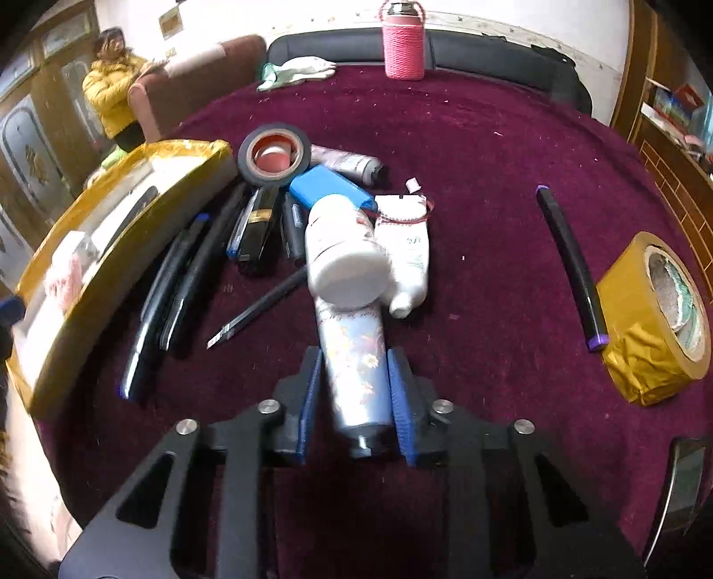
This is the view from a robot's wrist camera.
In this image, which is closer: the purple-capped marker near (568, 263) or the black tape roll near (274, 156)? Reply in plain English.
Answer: The purple-capped marker is closer to the camera.
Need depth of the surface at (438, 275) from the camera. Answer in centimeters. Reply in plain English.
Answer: Close to 15.6 cm.
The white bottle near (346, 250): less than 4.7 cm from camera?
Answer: no
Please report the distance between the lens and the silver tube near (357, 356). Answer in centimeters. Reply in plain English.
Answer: It's about 11.2 cm away.
